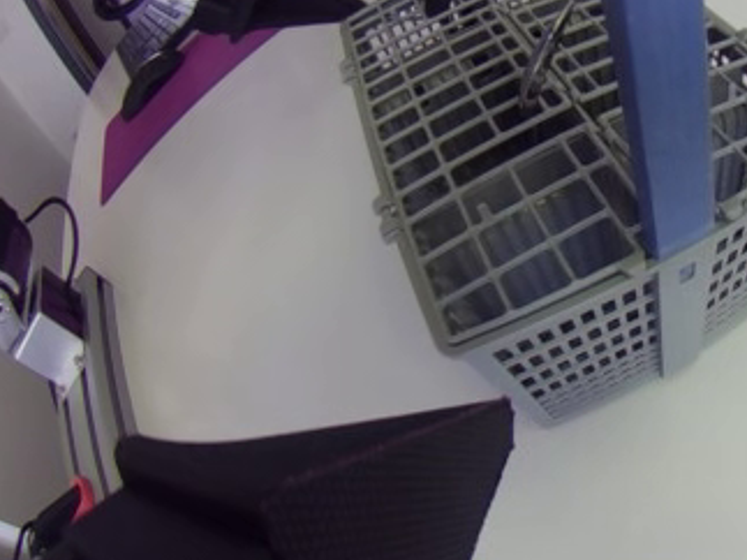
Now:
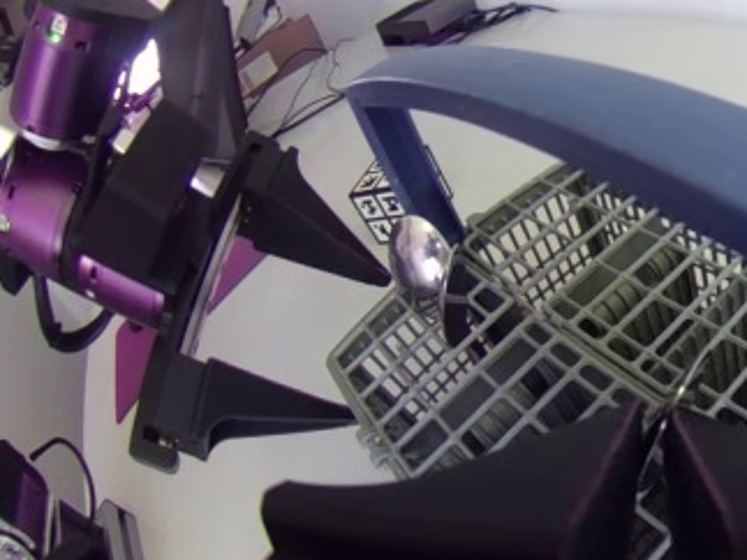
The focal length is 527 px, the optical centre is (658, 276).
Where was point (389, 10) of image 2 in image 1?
out of view
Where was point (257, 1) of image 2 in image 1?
out of view
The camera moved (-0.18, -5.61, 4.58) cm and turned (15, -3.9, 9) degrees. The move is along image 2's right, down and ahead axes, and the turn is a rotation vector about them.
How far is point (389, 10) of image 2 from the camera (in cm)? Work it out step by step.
Same point in image 1: out of view, so can't triangulate
Depth by eye ≈ 115.7 cm
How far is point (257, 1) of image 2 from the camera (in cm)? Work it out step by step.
Same point in image 1: out of view, so can't triangulate
Depth by eye ≈ 84.3 cm
